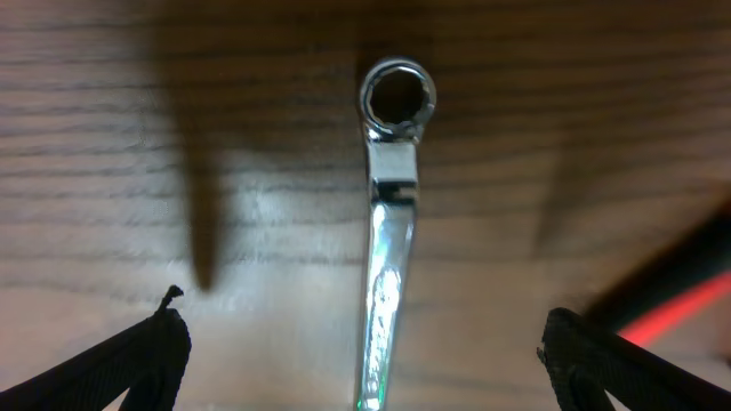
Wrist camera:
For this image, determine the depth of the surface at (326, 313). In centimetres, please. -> about 11.4 centimetres
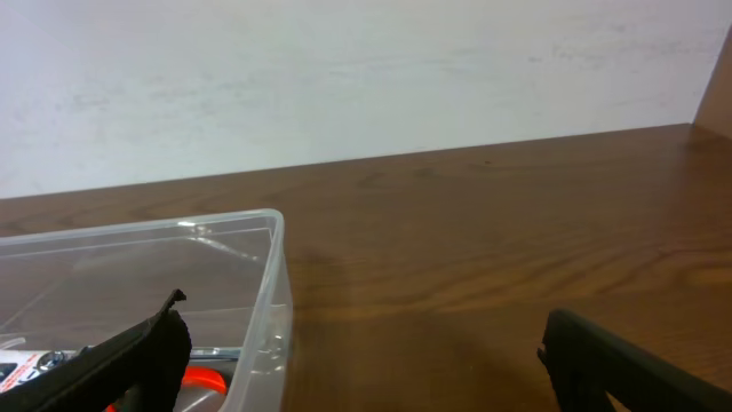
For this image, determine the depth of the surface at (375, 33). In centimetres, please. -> about 51.8 centimetres
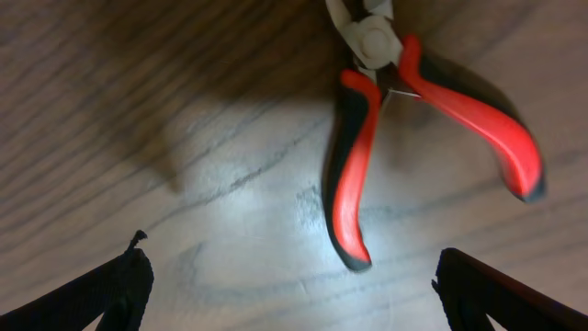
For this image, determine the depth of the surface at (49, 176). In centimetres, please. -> about 11.2 centimetres
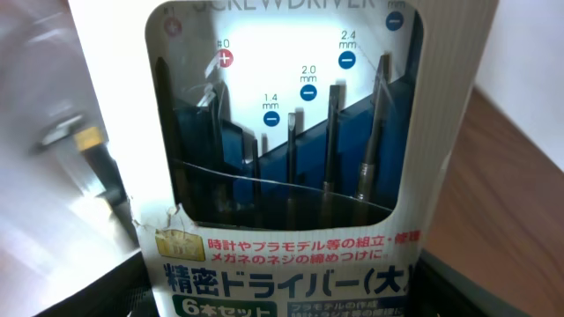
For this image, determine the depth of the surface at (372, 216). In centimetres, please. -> about 6.7 centimetres
